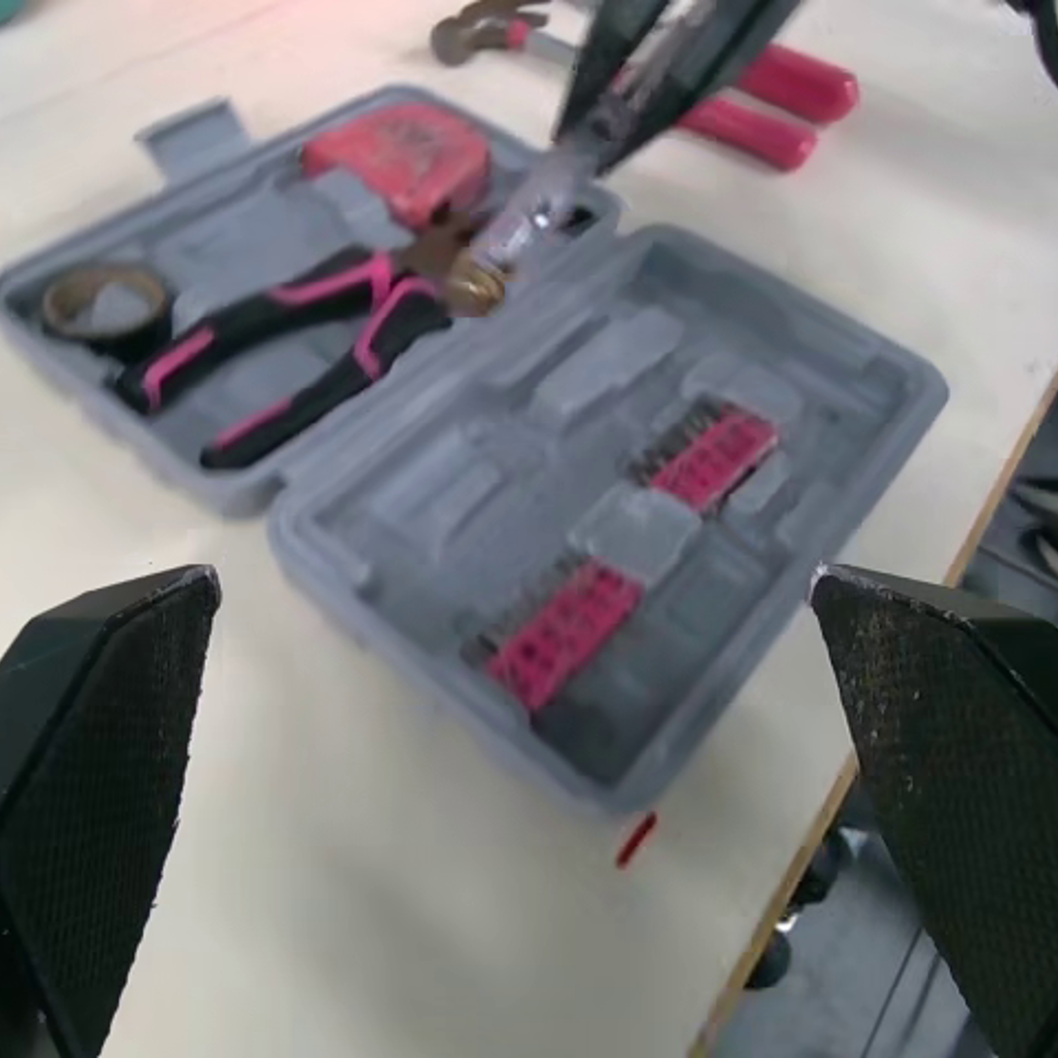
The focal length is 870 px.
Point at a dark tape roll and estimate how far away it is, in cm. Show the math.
Pixel: (69, 298)
Opposite edges: (42, 312), (170, 312)
Span in the image = 170 − 42 = 128 px
Real span ≈ 4.0 cm
Depth = focal length × real span / span in the image = 870 × 4.0 / 128 = 27.2 cm
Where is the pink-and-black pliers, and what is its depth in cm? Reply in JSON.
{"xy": [393, 285], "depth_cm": 30.2}
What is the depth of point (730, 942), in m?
0.202
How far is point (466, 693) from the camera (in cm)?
20.6
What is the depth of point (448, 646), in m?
0.230
